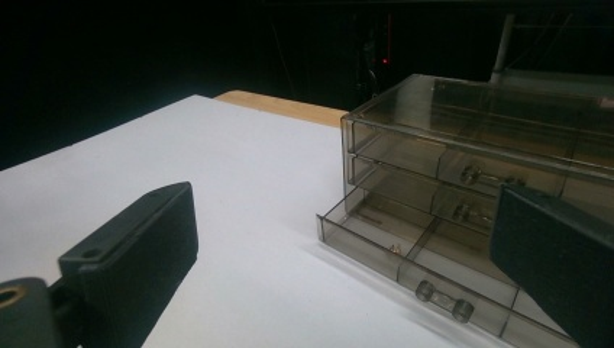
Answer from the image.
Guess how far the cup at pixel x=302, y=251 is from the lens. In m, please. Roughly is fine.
The camera can't see the cup from here.
At which pixel can you see the bottom drawer, and how far away, in m?
x=426, y=270, 0.2 m
whats closer to the camera pixel x=210, y=205 or pixel x=354, y=67
pixel x=210, y=205
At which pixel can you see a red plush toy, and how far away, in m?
There isn't a red plush toy in this view.
